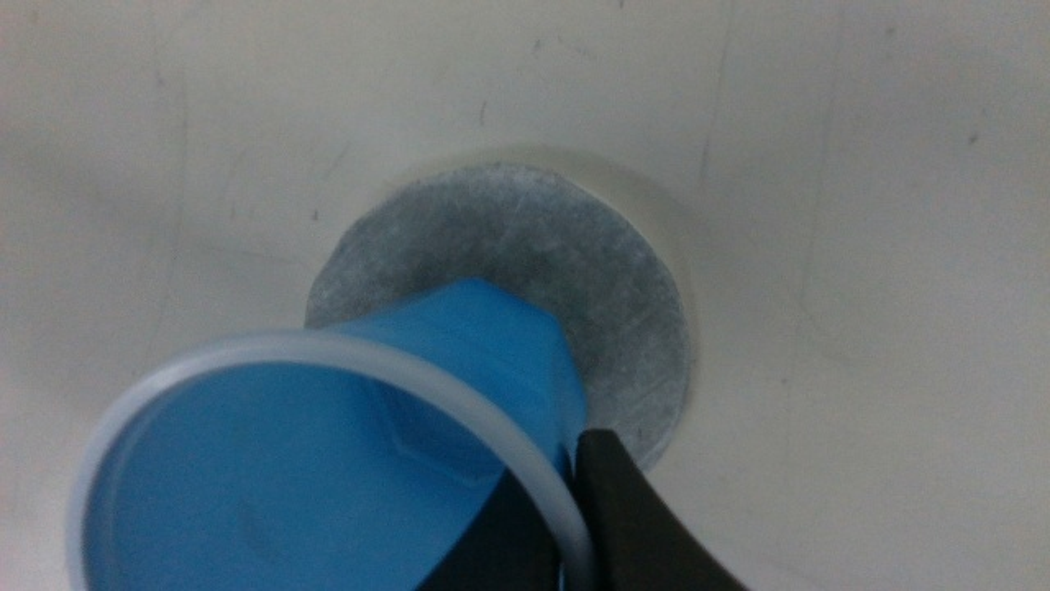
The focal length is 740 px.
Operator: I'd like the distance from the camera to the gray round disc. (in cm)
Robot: 16.5 cm.
